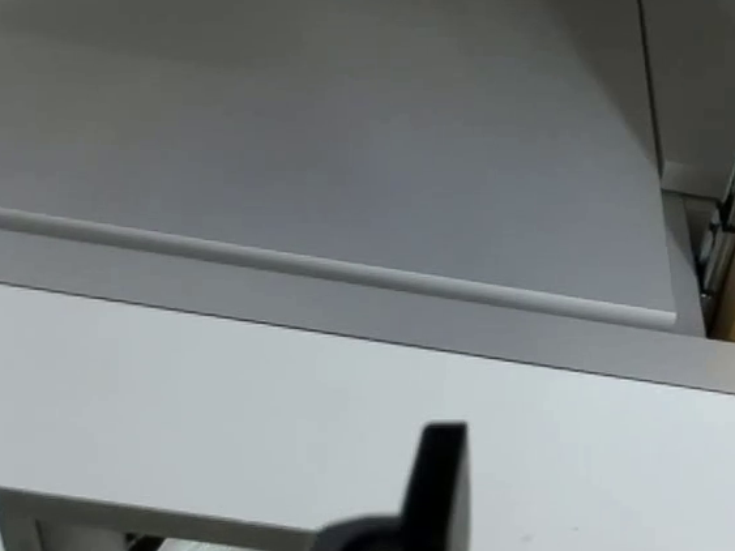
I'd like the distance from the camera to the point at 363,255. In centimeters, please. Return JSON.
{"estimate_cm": 46.5}
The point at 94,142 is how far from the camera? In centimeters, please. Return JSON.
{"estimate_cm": 53.8}
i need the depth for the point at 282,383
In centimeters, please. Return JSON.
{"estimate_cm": 43.0}
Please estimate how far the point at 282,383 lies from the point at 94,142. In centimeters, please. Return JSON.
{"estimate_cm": 18.7}
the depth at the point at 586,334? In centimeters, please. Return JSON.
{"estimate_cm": 41.8}
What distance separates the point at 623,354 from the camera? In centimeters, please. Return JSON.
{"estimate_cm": 40.7}
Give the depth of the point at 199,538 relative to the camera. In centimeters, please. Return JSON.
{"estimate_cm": 49.2}
